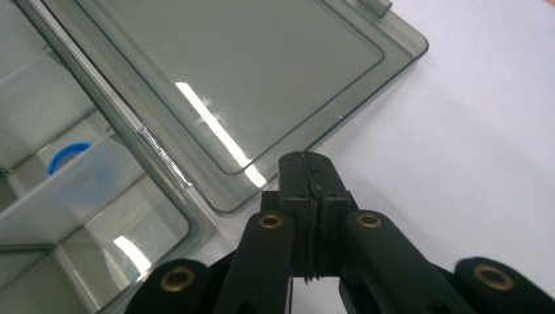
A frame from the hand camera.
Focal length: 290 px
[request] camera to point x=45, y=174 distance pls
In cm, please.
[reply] It's about 14.3 centimetres away.
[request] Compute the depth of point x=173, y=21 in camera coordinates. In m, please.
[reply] I'd estimate 0.168 metres.
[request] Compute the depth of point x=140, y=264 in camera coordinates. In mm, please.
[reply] Around 131 millimetres.
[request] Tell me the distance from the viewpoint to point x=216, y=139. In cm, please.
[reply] Close to 14.6 centimetres.
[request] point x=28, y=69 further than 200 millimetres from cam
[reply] No
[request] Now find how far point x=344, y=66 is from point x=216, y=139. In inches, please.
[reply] approx 3.2 inches
